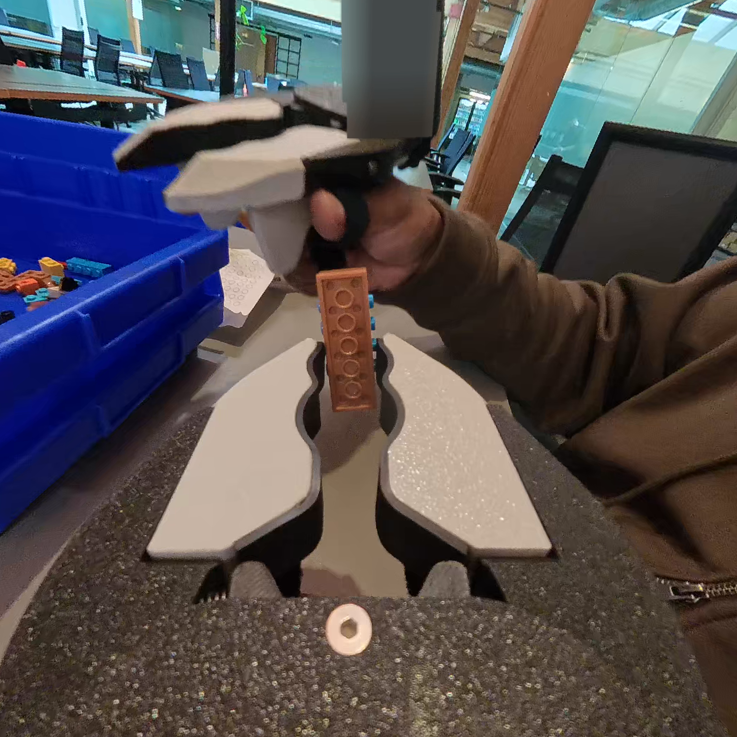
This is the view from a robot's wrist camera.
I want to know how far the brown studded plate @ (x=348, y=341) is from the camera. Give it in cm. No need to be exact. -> 13 cm
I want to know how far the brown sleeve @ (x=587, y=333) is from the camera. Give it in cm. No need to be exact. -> 34 cm
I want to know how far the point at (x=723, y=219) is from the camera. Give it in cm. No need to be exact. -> 65 cm
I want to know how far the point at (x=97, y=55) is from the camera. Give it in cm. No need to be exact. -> 432 cm
